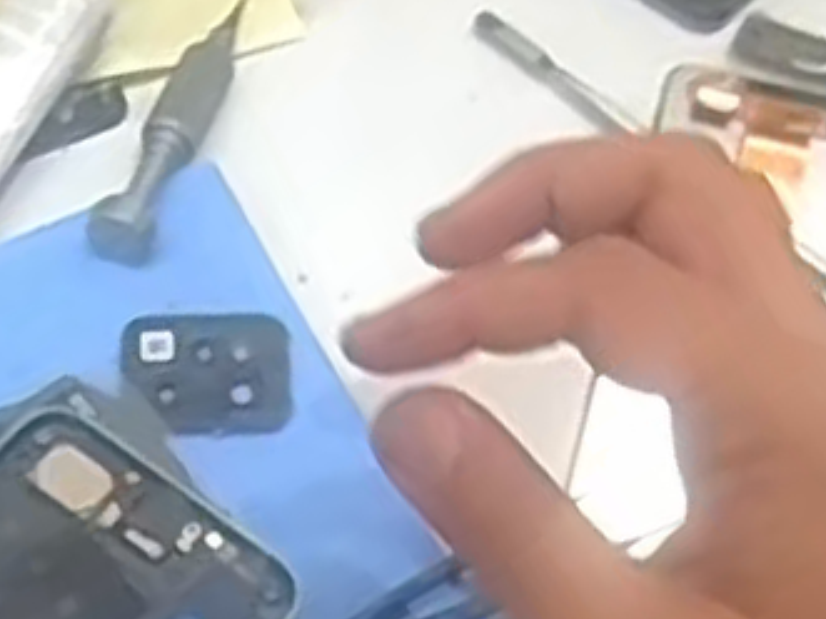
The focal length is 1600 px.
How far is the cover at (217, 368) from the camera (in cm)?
40.7
